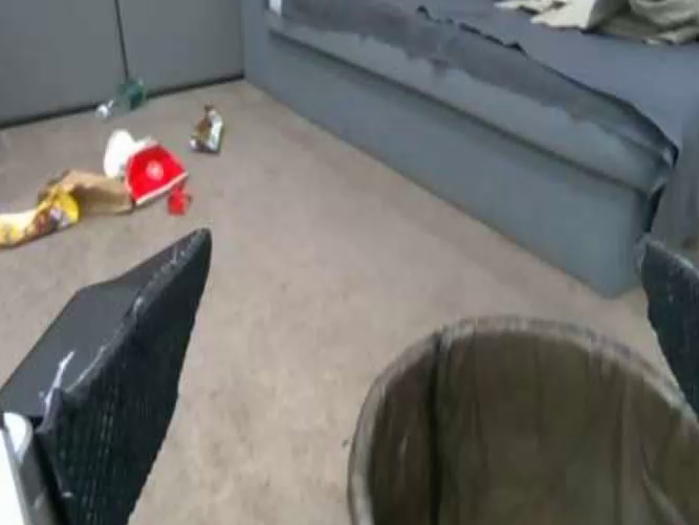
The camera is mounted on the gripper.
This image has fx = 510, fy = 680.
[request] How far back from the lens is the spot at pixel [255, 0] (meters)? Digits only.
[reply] 1.61
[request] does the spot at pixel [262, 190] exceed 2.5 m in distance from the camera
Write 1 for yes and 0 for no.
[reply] 0
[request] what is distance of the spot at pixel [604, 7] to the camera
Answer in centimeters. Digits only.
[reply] 100
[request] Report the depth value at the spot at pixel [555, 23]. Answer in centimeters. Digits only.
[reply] 107
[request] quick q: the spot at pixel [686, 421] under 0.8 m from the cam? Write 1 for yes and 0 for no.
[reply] 1
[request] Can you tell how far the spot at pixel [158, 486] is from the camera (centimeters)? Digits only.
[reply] 61
